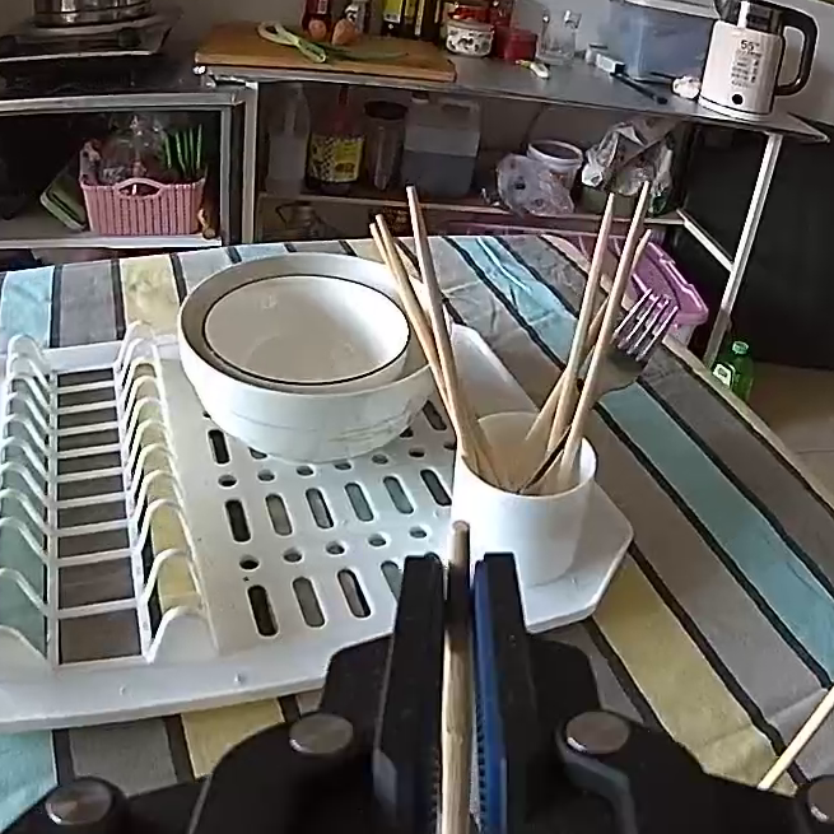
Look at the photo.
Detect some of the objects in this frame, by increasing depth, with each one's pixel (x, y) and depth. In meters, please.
white bowl: [541, 532], 0.359 m
white bowl: [327, 425], 0.392 m
white bowl: [299, 322], 0.468 m
wooden cutting board: [234, 46], 1.228 m
pink plastic basket: [133, 206], 1.241 m
pink plastic basket: [656, 273], 1.657 m
clear plastic bag: [525, 185], 1.677 m
clear plastic bag: [636, 154], 1.702 m

